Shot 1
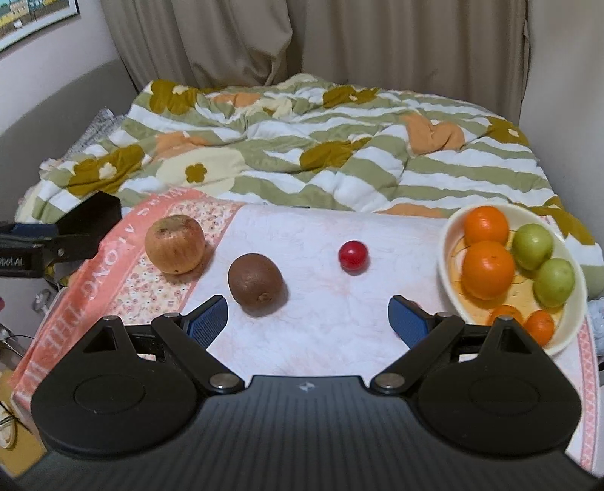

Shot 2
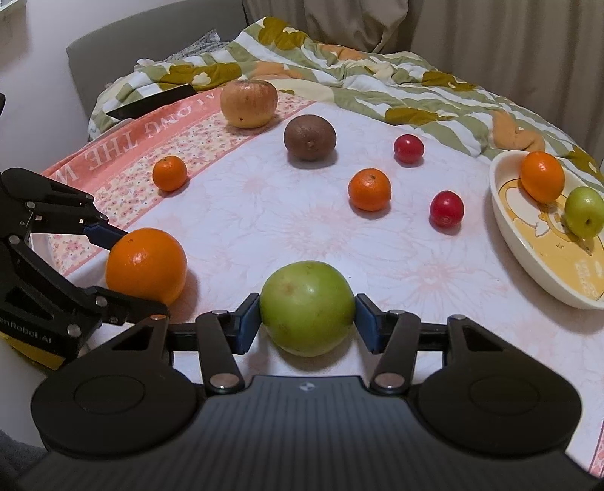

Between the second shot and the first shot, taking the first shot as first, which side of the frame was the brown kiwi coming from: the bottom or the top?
The bottom

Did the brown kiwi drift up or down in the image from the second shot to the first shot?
Down

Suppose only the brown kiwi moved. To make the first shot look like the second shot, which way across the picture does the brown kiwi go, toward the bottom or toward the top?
Toward the top

